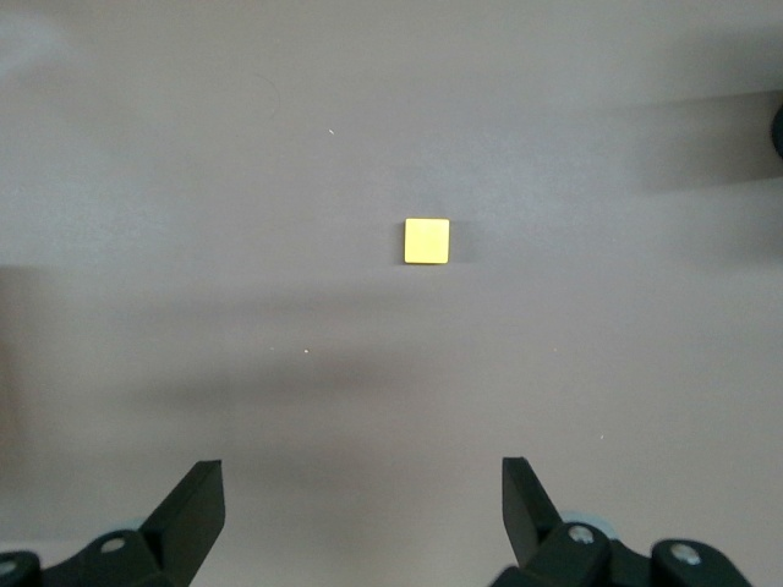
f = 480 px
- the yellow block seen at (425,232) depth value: 535 millimetres
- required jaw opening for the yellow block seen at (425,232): 48 millimetres
